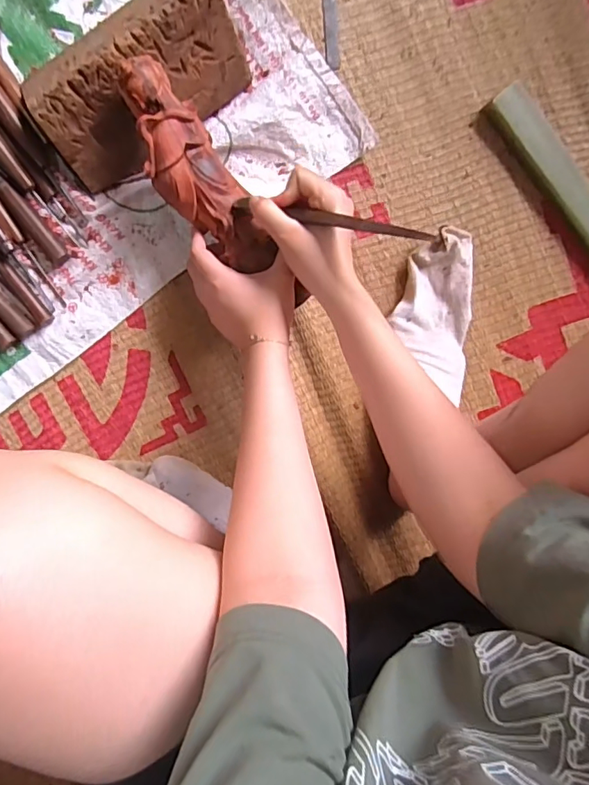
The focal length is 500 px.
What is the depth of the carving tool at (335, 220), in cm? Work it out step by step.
Edges: (233, 206), (439, 236)
Physical size parallel to the image plane ~ 17.0 cm
Size in the image = sqrt((439 - 233)**2 + (236 - 206)**2) = 208 px
Distance = focal length * physical size / size in the image = 500 * 17.0 / 208 = 40.9 cm
